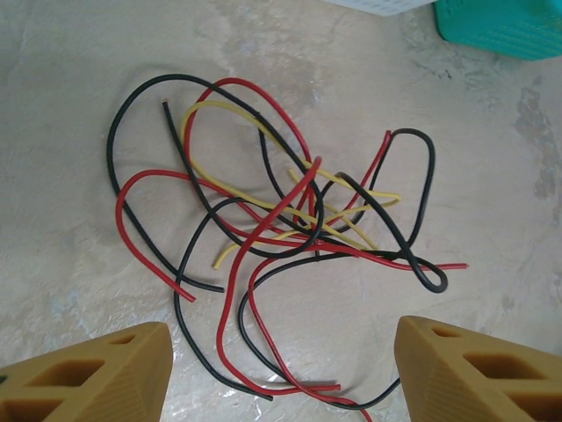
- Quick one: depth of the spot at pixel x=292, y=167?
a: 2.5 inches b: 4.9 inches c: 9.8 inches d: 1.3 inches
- c
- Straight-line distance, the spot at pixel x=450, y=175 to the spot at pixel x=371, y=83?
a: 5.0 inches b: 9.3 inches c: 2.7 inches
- a
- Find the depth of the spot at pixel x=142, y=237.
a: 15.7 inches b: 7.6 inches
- b
